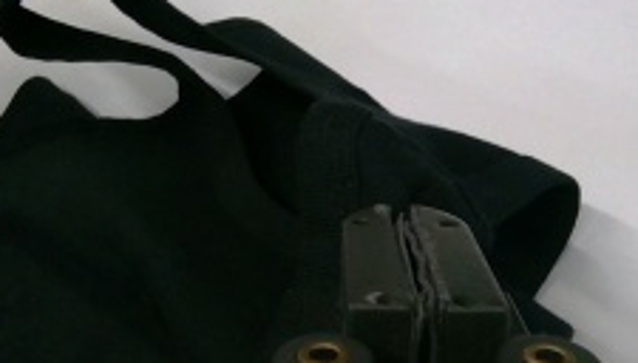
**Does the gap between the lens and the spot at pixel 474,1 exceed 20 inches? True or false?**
False

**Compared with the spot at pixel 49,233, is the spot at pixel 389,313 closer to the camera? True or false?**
True

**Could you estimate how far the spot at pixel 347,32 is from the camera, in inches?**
12.2 inches

